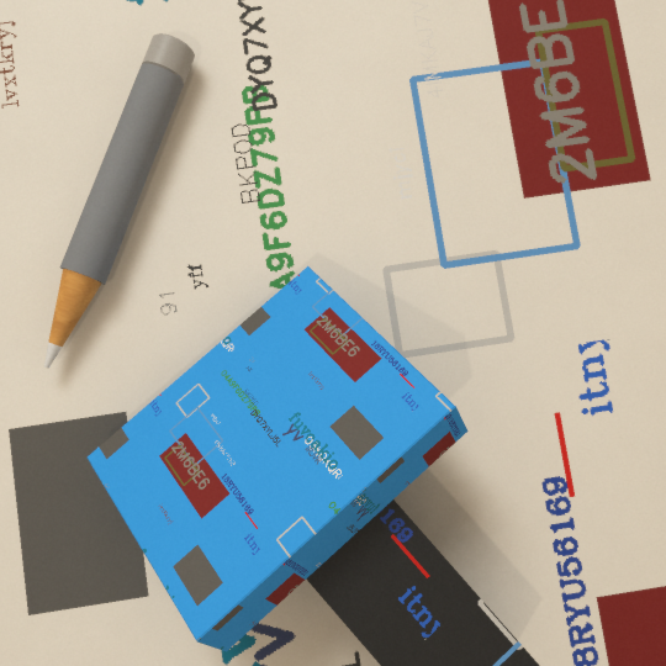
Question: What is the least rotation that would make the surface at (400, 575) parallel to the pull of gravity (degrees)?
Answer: About 90°

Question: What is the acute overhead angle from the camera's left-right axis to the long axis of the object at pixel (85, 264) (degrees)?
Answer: About 71°

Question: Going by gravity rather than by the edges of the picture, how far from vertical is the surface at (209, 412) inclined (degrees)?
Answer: About 59°

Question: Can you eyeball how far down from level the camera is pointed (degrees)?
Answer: About 84°

